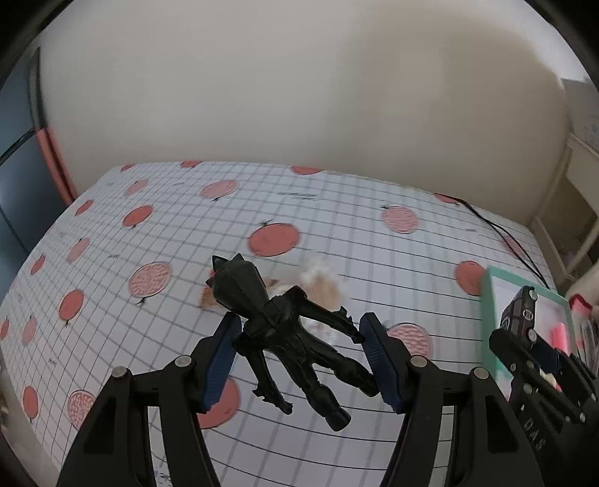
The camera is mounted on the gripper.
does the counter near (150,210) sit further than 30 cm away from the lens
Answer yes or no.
yes
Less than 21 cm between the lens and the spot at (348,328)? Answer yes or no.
yes
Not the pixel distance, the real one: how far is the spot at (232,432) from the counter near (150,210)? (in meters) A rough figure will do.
0.40 m
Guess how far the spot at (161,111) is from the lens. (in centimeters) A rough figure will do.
48 cm
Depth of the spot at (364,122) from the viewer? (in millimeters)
411 mm
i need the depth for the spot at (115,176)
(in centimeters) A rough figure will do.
52 cm
